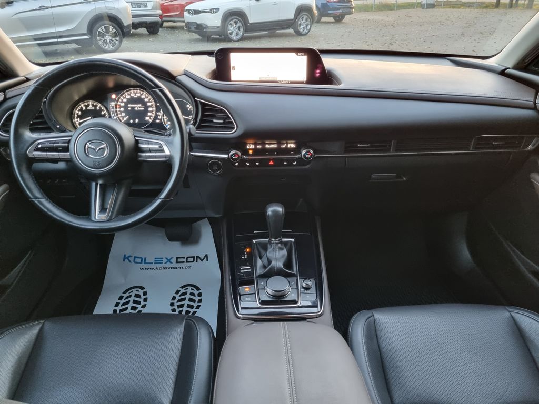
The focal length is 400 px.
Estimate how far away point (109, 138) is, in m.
0.82
